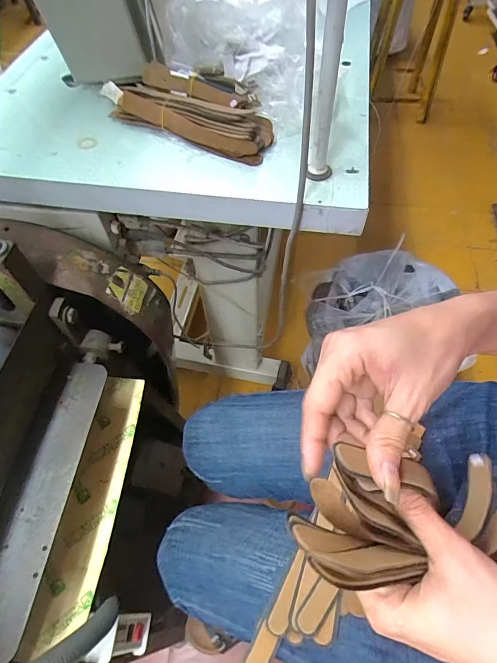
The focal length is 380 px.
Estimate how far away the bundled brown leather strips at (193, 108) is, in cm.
47.4
